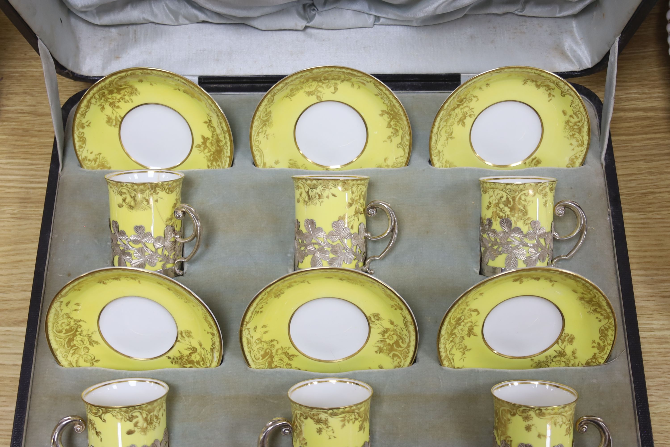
[request] Give me the depth of the silver scroll handle at (388, 230).
[reply] 54 cm
[request] Please determine how far apart the yellow porcelain saucer at (131, 323) and the silver scroll handle at (388, 230) are.
[reply] 17 cm
[request] Report the depth value at the yellow porcelain cup at (150, 220).
[reply] 53 cm
[request] Give the depth of the yellow porcelain saucer at (131, 323) relative to the camera.
[reply] 54 cm
[request] I want the one farther from the camera, the spot at (9, 47) or the spot at (256, 275).
[reply] the spot at (9, 47)
